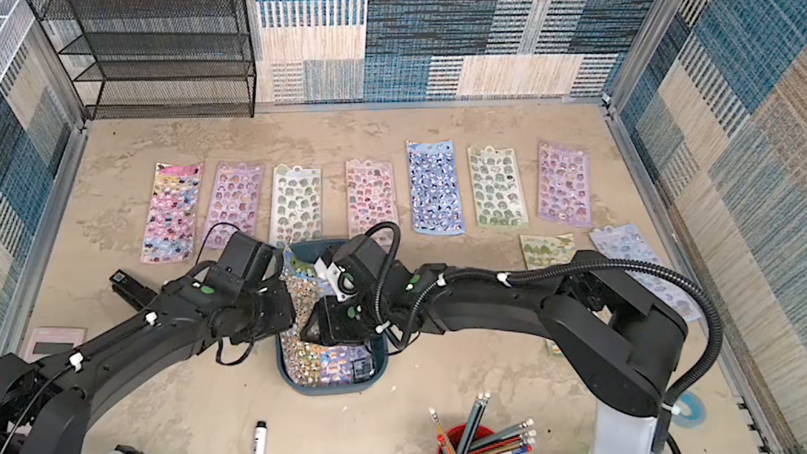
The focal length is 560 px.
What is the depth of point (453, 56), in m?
1.18
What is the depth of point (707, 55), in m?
0.97
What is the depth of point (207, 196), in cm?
107.9
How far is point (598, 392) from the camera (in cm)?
51.1
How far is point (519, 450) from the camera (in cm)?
67.5
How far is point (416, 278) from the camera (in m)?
0.71
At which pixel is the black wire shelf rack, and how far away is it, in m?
(133, 33), 1.121 m
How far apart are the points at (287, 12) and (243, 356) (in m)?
0.65
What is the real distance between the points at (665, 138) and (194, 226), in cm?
92.6
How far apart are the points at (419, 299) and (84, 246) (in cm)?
66.3
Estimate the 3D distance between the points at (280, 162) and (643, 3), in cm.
77.2
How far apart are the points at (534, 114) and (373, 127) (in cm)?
35.4
